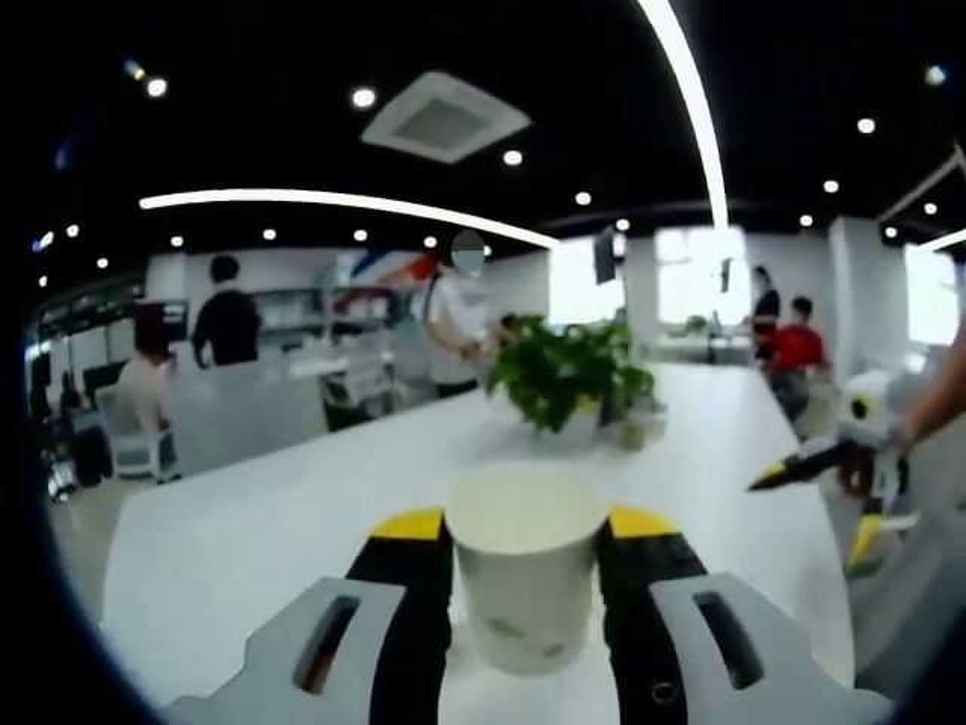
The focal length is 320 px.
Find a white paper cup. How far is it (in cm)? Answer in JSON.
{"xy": [524, 520], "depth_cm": 9.4}
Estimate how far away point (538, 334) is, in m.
0.70
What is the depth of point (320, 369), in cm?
239.8
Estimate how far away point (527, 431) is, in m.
0.85
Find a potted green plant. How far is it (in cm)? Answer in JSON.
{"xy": [554, 373], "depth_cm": 61.1}
